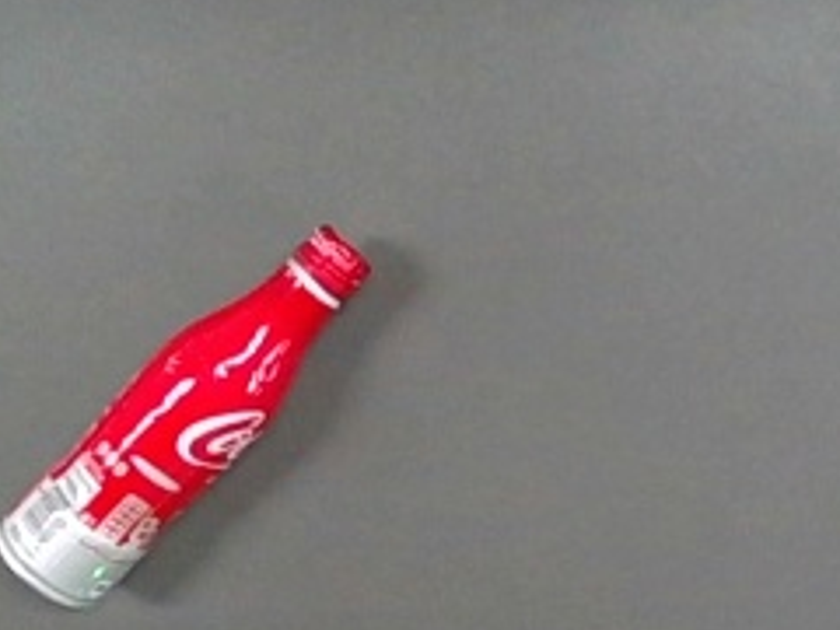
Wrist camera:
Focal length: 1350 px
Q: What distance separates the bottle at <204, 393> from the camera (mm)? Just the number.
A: 524
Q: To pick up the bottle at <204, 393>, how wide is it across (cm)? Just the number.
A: 5.0
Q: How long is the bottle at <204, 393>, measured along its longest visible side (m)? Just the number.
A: 0.185
